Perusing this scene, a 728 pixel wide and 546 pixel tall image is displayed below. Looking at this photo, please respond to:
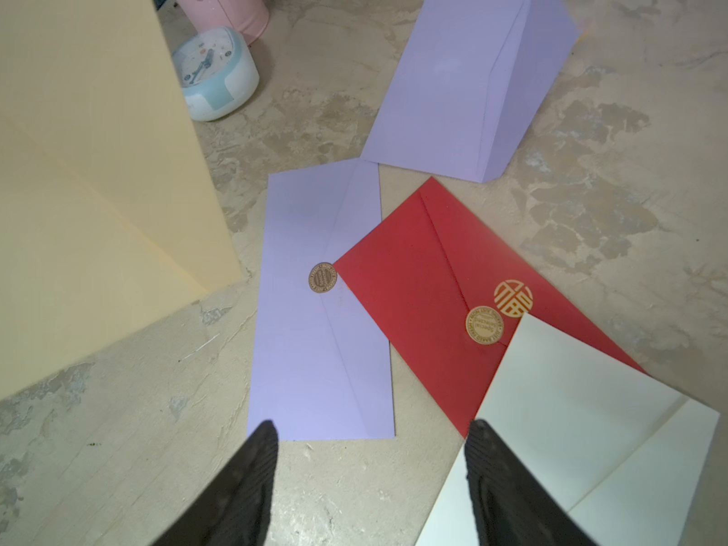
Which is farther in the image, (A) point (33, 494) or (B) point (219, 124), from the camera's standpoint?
(B) point (219, 124)

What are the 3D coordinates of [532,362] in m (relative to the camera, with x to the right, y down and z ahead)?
(0.112, 0.055, 0.201)

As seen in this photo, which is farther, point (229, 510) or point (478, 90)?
point (478, 90)

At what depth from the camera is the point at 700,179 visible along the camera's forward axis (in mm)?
214

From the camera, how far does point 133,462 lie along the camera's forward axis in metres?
0.24

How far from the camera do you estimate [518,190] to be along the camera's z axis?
244mm

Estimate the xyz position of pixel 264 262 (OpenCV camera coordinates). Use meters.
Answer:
(-0.088, -0.009, 0.275)

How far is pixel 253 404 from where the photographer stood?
236 millimetres

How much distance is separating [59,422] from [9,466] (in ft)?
0.17

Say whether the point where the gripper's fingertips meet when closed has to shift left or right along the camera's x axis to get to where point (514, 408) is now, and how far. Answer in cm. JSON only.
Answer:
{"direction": "right", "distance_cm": 9.3}

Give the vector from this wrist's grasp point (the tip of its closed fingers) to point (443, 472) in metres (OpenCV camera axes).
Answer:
(0.047, 0.067, 0.098)

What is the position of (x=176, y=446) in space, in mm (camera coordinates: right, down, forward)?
(-143, 124, 240)

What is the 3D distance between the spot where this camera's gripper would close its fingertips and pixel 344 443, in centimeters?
13.3

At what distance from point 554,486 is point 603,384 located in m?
0.07

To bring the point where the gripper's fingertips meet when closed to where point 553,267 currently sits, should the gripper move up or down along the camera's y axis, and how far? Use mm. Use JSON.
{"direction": "up", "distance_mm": 54}

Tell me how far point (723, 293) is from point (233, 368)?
13.57 inches

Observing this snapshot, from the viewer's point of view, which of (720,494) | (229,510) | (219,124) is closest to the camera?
(229,510)

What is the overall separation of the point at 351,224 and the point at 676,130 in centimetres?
26.4

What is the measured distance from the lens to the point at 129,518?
0.23 m

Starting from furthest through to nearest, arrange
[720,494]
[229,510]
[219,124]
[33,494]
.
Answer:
[219,124] → [33,494] → [720,494] → [229,510]

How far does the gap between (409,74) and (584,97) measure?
6.30 inches

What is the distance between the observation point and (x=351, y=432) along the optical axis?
0.21 metres

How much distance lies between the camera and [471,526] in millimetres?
182

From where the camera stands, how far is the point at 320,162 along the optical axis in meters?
0.30

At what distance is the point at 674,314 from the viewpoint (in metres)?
0.19

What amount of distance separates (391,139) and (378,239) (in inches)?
3.82

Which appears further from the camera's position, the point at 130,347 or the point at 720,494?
the point at 130,347
